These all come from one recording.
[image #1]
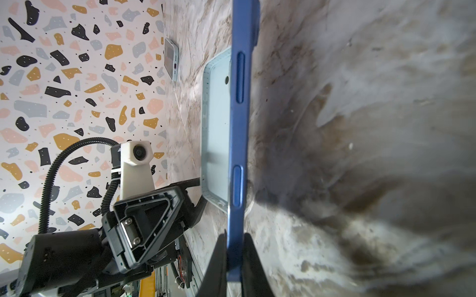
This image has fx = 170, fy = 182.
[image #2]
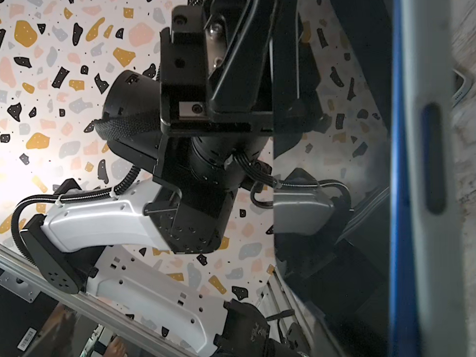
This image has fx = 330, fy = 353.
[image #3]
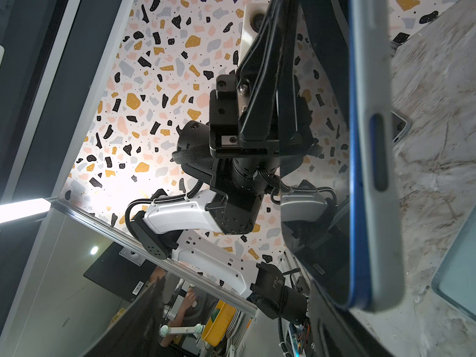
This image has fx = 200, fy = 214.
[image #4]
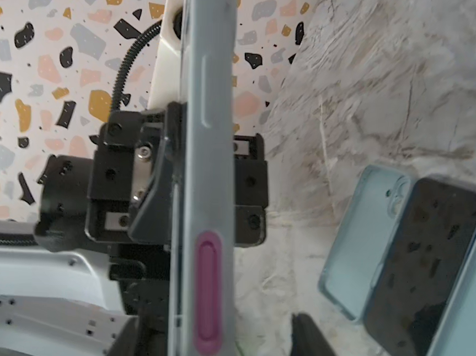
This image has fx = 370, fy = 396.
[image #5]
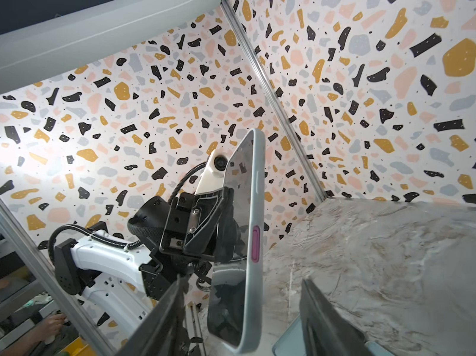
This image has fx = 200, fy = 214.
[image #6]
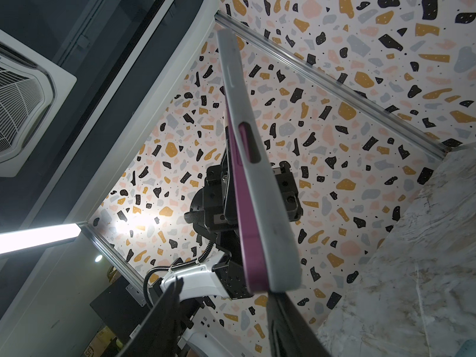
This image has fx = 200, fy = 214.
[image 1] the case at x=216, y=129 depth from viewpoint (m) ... 0.202
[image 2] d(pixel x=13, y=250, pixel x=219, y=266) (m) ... 0.520
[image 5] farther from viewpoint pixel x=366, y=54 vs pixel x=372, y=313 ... pixel x=366, y=54
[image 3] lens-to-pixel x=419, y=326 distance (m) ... 0.250
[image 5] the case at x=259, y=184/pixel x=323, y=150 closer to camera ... case at x=259, y=184
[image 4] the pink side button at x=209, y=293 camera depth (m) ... 0.075
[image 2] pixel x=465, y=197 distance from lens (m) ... 0.404
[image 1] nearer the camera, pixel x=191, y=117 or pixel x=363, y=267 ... pixel x=363, y=267
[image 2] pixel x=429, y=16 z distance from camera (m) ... 0.068
